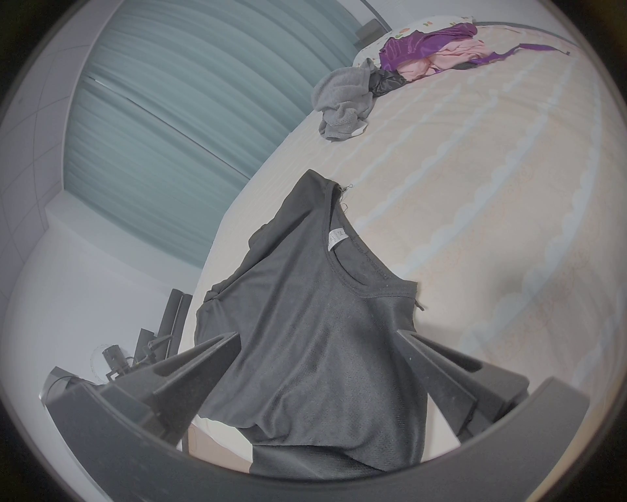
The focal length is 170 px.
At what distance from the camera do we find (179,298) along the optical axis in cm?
180.5

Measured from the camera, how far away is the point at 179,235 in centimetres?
183.2

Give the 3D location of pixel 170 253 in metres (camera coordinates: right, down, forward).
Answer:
(-2.057, 0.033, 1.997)

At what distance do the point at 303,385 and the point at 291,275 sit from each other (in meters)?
0.141

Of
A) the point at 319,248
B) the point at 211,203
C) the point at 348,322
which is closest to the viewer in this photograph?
the point at 348,322

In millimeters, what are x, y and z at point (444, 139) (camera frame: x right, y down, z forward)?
(161, -136, 150)

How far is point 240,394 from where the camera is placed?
0.627 feet

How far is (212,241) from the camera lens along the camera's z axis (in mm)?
2020

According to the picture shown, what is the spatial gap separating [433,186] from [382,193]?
0.061 m

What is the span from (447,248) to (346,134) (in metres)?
0.314

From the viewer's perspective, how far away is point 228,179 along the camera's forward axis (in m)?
1.474

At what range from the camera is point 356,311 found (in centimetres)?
14.6

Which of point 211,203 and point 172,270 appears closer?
point 211,203

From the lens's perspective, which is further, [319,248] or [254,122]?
[254,122]

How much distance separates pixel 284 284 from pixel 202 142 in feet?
5.441

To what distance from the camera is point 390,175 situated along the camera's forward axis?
19.4 centimetres

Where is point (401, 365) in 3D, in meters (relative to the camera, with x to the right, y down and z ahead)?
(0.062, 0.080, 0.097)

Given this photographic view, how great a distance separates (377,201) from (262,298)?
0.225 meters

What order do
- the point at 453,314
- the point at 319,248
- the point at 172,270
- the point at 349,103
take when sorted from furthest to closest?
1. the point at 172,270
2. the point at 349,103
3. the point at 319,248
4. the point at 453,314

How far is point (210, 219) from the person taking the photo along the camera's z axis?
1.770m

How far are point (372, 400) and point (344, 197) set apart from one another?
23.8cm

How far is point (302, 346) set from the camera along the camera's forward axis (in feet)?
0.549

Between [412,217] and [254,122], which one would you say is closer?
[412,217]
